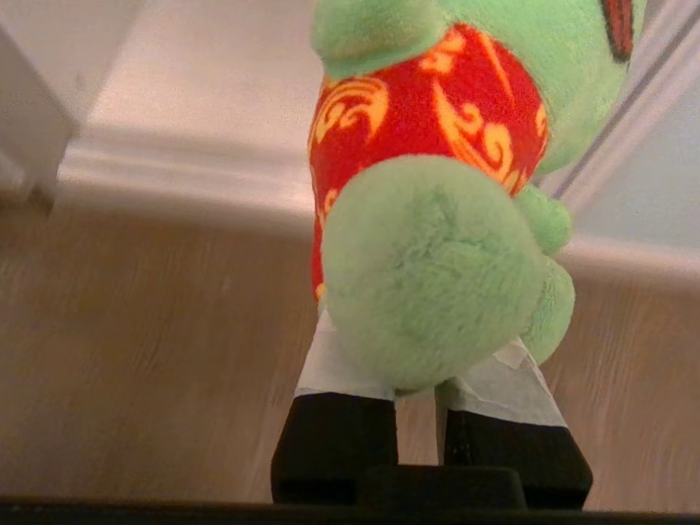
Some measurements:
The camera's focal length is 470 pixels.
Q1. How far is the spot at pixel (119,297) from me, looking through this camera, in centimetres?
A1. roughly 76 cm

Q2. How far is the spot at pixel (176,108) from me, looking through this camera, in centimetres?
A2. roughly 80 cm

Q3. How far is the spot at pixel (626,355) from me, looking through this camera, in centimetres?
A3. roughly 74 cm

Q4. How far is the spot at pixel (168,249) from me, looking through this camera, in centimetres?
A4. roughly 79 cm

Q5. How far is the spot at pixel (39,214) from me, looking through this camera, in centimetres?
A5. roughly 81 cm

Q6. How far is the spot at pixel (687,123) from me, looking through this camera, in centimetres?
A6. roughly 47 cm

